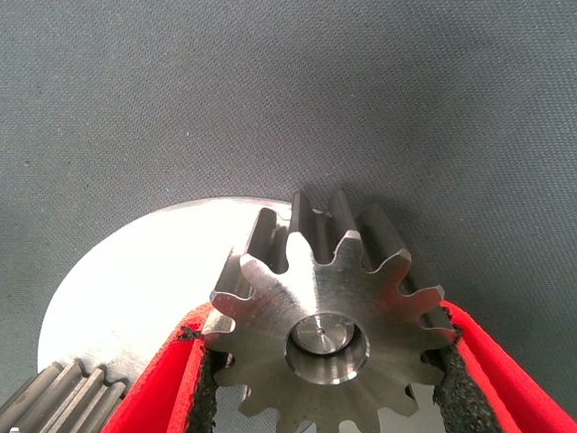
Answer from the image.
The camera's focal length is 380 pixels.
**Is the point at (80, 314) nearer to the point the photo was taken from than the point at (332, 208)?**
no

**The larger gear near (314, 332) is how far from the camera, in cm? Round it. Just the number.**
8

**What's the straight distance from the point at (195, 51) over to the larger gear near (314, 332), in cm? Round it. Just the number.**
8

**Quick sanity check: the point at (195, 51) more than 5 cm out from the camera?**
yes

